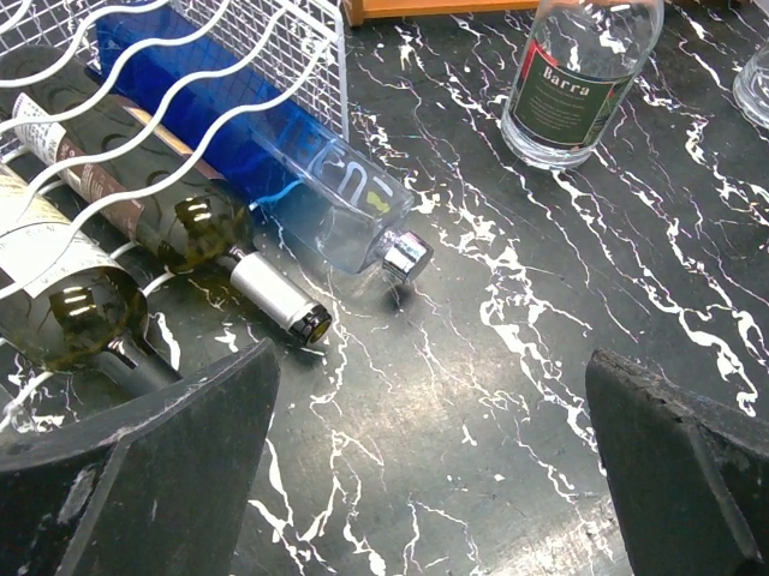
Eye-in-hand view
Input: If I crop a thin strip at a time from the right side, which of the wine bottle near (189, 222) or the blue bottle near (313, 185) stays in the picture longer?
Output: the wine bottle
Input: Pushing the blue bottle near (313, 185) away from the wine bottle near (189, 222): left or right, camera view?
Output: right
